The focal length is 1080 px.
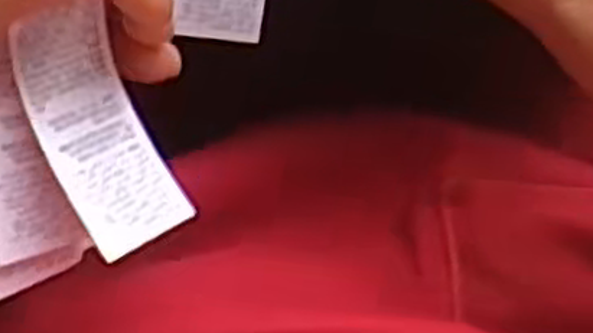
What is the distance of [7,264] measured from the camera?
281 mm

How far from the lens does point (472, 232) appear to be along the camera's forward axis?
392 mm

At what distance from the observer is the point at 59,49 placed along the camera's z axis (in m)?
0.27

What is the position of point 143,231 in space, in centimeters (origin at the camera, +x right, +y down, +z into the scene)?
(-3.9, 1.7, 27.6)

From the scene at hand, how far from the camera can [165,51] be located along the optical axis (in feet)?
0.94

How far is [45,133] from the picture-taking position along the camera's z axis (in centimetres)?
26.9

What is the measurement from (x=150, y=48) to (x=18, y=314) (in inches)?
4.16

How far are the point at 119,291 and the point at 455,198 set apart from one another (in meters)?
0.13

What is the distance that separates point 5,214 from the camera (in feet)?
0.90

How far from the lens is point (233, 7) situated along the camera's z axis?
333mm

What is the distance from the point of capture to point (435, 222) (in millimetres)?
394

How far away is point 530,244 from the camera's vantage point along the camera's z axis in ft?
1.27

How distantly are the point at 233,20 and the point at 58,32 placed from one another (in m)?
0.07

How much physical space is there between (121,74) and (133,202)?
3.5 cm

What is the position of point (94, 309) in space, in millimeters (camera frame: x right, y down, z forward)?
(-63, 45, 338)

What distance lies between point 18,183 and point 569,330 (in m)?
0.20

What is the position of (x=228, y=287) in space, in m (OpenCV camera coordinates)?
(-0.021, 0.038, 0.343)

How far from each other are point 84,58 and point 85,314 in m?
0.10
